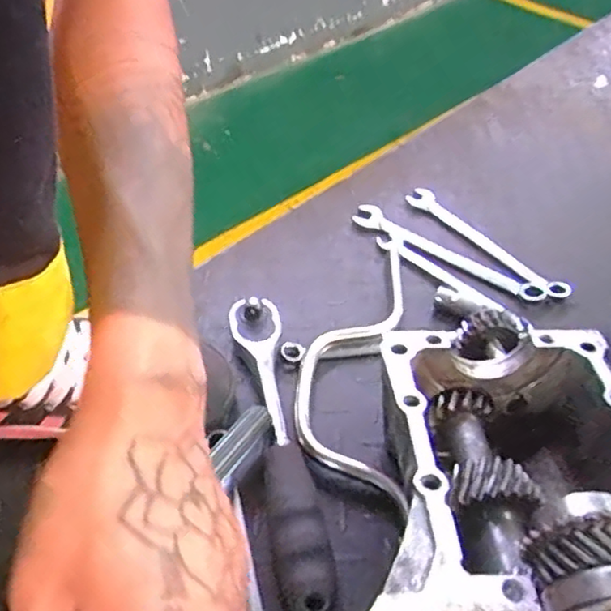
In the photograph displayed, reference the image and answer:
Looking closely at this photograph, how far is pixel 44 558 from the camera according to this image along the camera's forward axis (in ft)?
0.717

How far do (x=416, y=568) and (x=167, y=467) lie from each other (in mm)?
116

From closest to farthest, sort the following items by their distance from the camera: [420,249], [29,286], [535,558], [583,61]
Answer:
[29,286], [535,558], [420,249], [583,61]

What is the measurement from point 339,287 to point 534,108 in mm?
472

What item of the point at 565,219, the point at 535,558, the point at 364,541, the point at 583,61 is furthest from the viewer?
the point at 583,61

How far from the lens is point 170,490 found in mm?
234

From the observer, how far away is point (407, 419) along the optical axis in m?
0.331

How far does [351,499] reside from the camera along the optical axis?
410 mm

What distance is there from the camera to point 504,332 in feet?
1.474

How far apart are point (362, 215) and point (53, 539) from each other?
0.468m

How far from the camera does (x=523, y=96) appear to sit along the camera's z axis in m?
0.888

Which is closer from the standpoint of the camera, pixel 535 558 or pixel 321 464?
pixel 535 558

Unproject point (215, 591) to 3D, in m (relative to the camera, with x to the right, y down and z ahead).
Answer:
(-0.033, 0.105, 0.227)

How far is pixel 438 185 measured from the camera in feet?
2.184

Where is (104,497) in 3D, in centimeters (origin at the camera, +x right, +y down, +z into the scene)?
(-7.2, 6.9, 22.2)

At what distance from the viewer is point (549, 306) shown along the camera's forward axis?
562 mm

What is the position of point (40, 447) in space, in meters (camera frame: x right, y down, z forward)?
(-0.179, 0.096, 0.417)

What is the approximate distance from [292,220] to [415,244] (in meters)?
0.124

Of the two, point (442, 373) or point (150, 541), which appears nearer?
point (150, 541)

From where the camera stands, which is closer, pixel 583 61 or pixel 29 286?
pixel 29 286

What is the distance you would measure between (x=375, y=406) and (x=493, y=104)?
565 millimetres

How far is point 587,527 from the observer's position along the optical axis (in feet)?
0.821

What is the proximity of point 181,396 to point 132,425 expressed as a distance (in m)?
0.027
